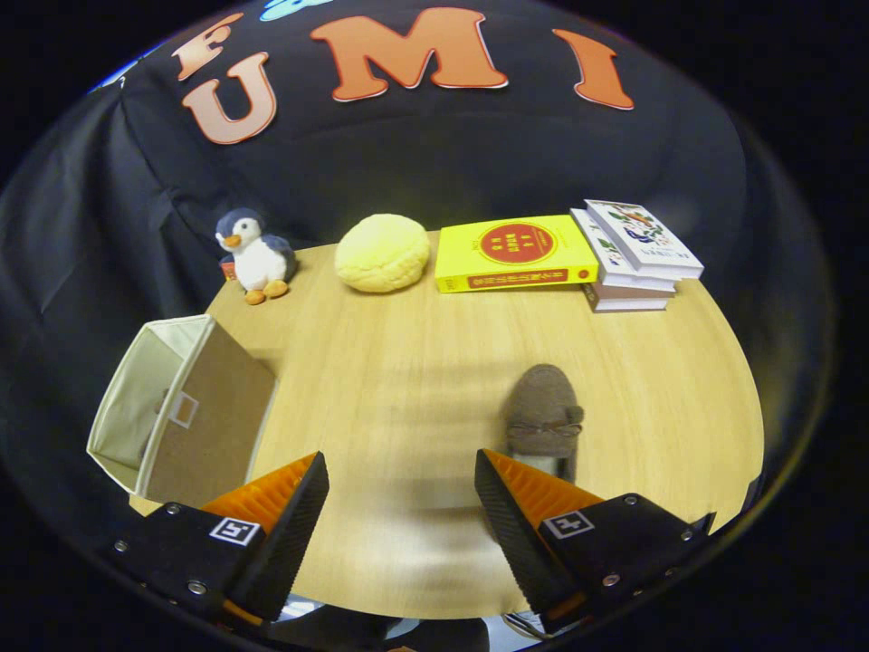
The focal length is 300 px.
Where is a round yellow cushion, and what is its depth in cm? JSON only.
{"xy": [382, 253], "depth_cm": 45.5}
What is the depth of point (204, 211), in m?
0.753
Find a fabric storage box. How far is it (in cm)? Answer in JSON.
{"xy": [178, 412], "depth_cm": 24.7}
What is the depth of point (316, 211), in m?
0.722
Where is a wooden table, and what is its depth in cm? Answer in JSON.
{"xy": [391, 381], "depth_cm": 40.6}
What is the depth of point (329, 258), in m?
0.662
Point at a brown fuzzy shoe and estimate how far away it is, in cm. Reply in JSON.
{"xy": [543, 418], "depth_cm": 24.5}
